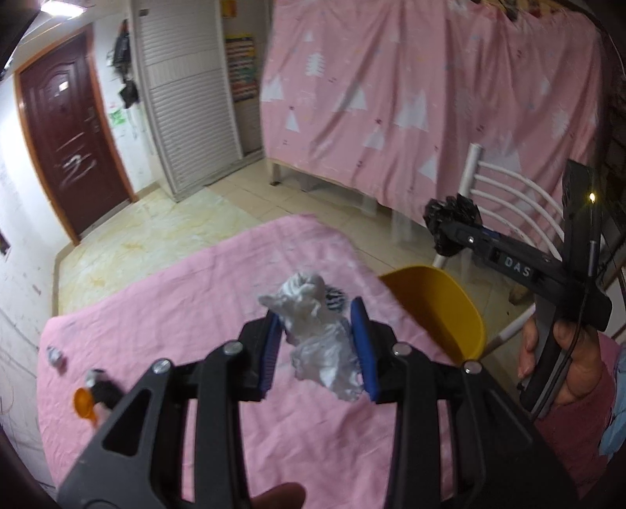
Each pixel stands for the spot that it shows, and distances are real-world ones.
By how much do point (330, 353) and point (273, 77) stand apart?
175.3cm

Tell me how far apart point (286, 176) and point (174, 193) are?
1.01m

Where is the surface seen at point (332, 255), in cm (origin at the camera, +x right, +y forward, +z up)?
(2.0, 31.6, -1.0)

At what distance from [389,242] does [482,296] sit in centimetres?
65.0

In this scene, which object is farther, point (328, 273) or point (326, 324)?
point (328, 273)

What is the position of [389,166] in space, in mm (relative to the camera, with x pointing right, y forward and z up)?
(389, 1194, 431)

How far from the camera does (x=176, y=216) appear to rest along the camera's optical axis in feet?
5.62

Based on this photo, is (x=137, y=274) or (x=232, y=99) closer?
(x=137, y=274)

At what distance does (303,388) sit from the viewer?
0.639 feet

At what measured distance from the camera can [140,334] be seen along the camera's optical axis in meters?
0.23

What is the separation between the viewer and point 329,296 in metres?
0.27

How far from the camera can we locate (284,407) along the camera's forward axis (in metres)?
0.18

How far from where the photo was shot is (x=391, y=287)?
45.2 centimetres

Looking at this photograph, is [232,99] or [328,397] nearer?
[328,397]

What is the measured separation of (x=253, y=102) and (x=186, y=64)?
83.8 centimetres

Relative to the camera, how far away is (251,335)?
0.281ft

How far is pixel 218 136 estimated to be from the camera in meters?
1.89
